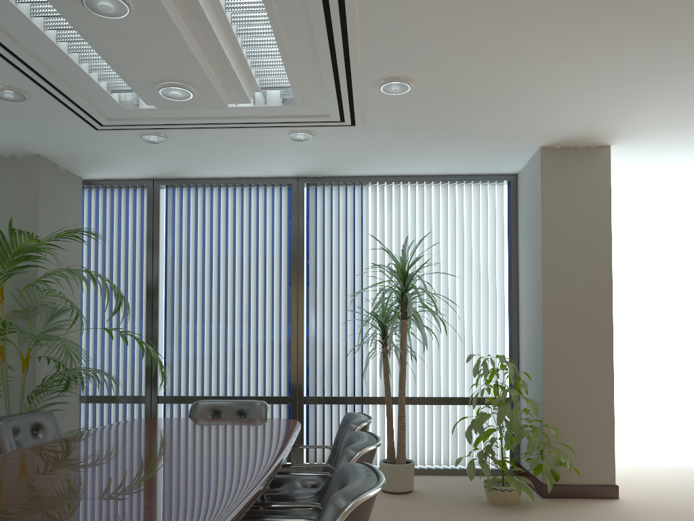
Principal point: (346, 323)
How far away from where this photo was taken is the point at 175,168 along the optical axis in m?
5.88

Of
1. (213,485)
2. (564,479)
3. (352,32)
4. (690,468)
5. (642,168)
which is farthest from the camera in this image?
(690,468)

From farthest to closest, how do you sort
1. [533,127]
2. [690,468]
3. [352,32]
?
[690,468] > [533,127] > [352,32]

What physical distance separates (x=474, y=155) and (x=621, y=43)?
207 cm

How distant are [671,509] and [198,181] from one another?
17.3 ft

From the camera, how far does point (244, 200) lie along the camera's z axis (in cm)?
632

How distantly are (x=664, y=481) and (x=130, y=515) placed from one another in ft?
17.7

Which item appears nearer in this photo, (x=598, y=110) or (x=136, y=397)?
(x=598, y=110)

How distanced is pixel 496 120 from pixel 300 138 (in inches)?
61.8

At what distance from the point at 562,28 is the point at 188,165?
3706mm

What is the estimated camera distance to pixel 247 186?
6291mm

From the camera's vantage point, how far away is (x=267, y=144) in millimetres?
5158

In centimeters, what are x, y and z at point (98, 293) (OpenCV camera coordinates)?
(-264, -33, 636)

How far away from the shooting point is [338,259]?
6283 millimetres

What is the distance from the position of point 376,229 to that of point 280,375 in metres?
1.82

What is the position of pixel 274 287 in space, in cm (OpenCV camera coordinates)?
(-76, -38, 628)

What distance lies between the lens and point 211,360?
631 cm

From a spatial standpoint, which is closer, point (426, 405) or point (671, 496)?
point (671, 496)

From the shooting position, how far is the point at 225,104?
3842 millimetres

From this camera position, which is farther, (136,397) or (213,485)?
(136,397)

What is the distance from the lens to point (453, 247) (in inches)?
243

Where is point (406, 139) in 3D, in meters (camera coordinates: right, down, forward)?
(0.50, -1.56, 5.04)

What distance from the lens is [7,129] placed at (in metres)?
4.81
